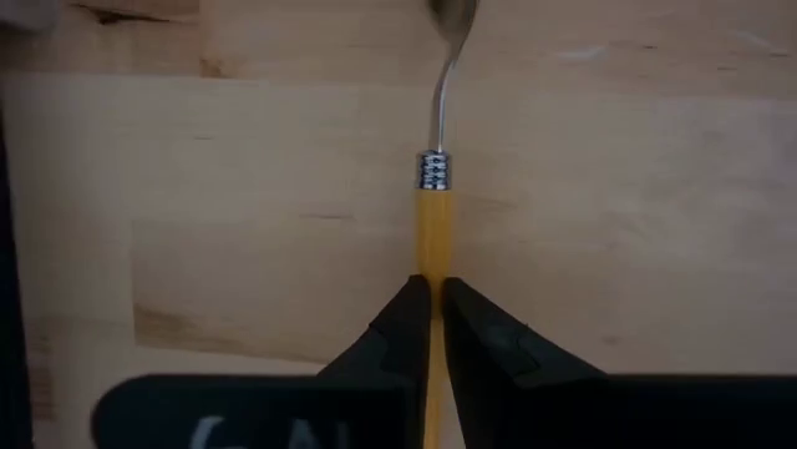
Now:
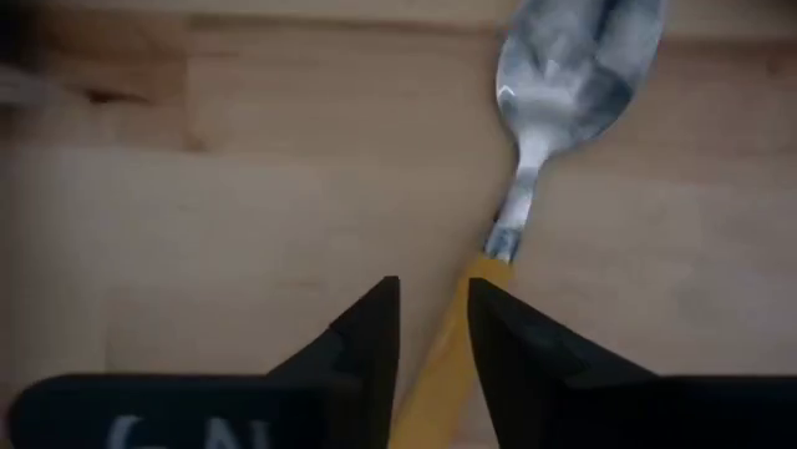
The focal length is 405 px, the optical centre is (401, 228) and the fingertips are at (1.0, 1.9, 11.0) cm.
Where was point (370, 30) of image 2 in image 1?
out of view
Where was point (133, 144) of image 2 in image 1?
[148, 68]
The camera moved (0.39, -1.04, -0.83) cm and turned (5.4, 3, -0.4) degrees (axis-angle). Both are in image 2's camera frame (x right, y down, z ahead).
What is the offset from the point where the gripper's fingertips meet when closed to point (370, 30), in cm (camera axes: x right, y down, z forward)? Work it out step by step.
Same point in image 1: out of view, so can't triangulate
Estimated depth: about 12.6 cm
Right of the camera = (x - centre x) * depth / focal length = (370 - 401) * 12.6 / 405 = -1.0 cm
Down from the camera = (y - centre y) * depth / focal length = (30 - 228) * 12.6 / 405 = -6.2 cm
From the fingertips = (right, down, depth) - fingertips = (-1.0, -6.2, 12.6) - (1.0, 1.9, 11.0) = (-2.0, -8.1, 1.6) cm
Between the fingers? no
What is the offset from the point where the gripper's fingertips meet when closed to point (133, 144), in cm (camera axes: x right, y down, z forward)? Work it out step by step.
Same point in image 1: (148, 68)
Lens distortion: small
Without the rotation = (148, 68) rotated by (-5.4, -3, 0.4) degrees = (127, 104)
Disparity in y = 104 - 144 = -40 px
Pixels from centre = 104 - 228 = -124 px
Depth = (focal length * move down - pixels from centre * move ahead) / disparity = (405 * (-1.04) - (-124) * (-0.83)) / (-40) = (-421.2 - 102.92) / (-40) = -524.12 / (-40) = 13.1 cm
Right of the camera: about -8.8 cm
Down from the camera: about -2.8 cm
From the fingertips = (right, down, depth) - fingertips = (-8.8, -2.8, 13.1) - (1.0, 1.9, 11.0) = (-9.8, -4.7, 2.1) cm
Between the fingers? no
